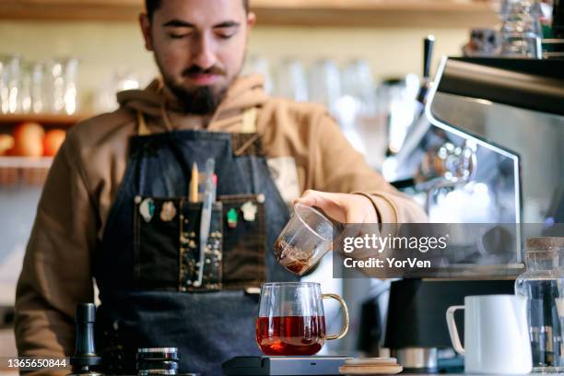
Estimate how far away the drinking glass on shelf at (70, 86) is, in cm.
351.2
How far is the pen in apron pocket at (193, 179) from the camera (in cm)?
191.4
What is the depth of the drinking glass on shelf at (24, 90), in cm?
349.0
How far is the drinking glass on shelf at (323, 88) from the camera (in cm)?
362.5
